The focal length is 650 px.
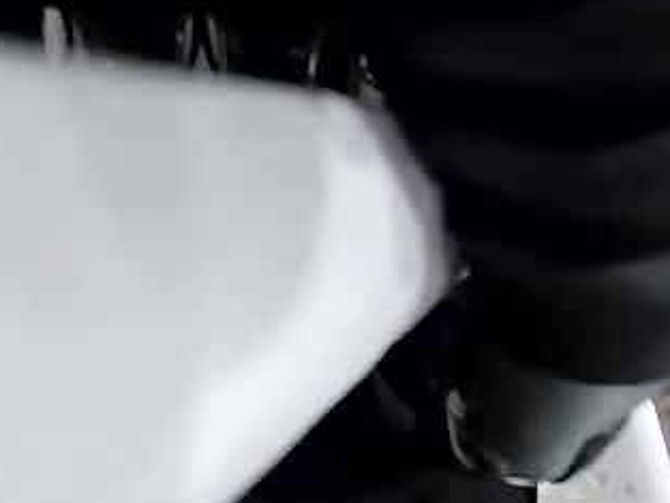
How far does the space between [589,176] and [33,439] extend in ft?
0.22

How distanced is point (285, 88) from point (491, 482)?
90mm

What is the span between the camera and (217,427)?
8.2cm

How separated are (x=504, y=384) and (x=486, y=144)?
0.03 m

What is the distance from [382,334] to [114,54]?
46 millimetres

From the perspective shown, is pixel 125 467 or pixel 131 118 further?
pixel 125 467

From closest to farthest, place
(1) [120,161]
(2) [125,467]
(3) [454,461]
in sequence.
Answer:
(1) [120,161] → (2) [125,467] → (3) [454,461]

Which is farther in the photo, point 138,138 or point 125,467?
point 125,467

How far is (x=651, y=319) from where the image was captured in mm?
68

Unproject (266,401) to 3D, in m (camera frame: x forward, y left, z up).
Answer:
(0.062, 0.007, -0.015)

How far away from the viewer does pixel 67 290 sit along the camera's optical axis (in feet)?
0.26

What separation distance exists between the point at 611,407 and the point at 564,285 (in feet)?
0.07

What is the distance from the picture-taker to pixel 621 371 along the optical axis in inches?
2.94

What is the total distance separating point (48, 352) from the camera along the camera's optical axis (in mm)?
75

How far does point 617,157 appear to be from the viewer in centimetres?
5.6

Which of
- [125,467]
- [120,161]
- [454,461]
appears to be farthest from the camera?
[454,461]

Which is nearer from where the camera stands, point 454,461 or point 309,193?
point 309,193

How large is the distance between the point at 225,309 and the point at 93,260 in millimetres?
33

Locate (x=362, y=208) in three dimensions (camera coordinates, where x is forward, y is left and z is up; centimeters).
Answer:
(6.3, -0.2, 0.4)

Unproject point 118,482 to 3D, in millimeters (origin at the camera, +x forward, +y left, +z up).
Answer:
(77, 27, -29)

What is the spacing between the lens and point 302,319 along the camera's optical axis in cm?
6.0

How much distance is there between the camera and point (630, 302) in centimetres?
6.7

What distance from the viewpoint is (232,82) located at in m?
0.07
